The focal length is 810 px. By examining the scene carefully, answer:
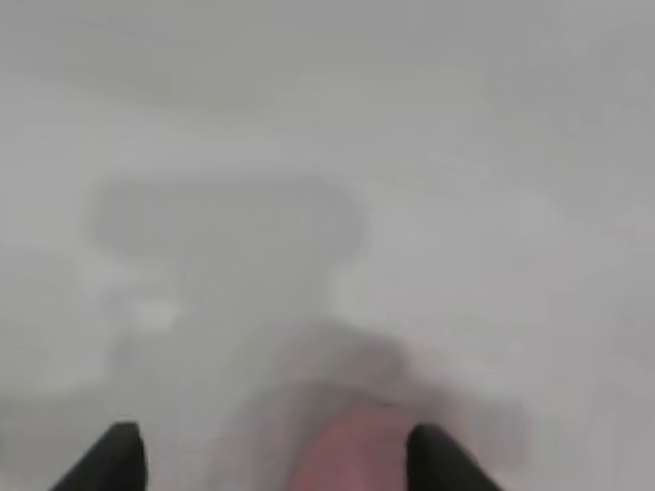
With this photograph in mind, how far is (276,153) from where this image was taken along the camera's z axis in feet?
0.784

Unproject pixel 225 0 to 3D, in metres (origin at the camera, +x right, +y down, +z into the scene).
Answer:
(-0.029, -0.069, 0.233)

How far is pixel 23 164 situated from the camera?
0.767 feet

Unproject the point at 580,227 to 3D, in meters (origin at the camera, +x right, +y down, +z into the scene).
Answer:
(0.074, -0.005, 0.244)

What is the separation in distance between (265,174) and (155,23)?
5.3cm

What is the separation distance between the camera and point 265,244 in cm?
23.8

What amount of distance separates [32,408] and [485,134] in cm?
15.4

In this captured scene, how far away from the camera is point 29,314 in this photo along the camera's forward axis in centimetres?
23.2

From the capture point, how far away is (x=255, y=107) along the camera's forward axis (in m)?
0.238

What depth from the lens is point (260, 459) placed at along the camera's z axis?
235mm

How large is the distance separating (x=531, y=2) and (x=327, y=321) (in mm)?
107

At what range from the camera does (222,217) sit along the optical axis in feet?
0.780

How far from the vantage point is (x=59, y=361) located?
233 mm

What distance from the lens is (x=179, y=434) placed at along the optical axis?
23.4cm

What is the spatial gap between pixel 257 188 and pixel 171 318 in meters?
0.045

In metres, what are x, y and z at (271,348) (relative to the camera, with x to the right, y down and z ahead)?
(-0.016, 0.030, 0.235)

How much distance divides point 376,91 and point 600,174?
6.9cm

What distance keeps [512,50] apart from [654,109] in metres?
0.044
